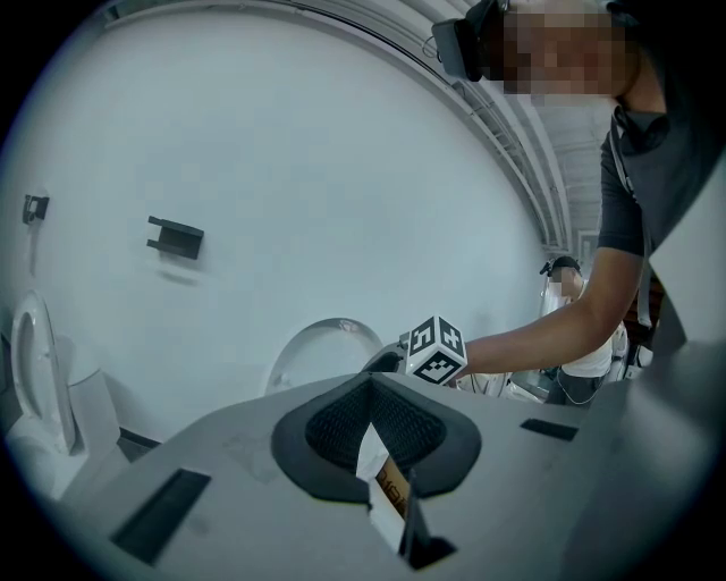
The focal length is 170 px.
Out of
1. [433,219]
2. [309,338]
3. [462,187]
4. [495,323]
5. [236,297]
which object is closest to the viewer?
[309,338]

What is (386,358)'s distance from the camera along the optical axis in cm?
32.1

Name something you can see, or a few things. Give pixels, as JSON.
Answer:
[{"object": "raised lid", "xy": [65, 380]}]

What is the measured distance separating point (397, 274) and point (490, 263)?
90.3 cm

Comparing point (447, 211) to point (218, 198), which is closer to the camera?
point (218, 198)

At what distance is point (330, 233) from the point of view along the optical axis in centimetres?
59.3

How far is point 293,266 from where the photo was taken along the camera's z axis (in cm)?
55.2

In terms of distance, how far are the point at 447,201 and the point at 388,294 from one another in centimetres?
64.2

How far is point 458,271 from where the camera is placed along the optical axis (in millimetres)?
935

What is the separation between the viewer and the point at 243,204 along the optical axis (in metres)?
0.458

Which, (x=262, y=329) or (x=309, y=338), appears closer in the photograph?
(x=309, y=338)

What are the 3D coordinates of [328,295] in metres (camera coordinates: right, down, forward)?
(-0.134, 0.021, 0.614)

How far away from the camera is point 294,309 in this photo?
567mm

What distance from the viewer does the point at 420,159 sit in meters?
0.737

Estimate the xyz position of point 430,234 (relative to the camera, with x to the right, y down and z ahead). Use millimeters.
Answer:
(326, -279, 804)

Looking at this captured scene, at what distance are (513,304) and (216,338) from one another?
2.286 metres

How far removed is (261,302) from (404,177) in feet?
2.610

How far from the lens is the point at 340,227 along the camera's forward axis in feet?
1.992
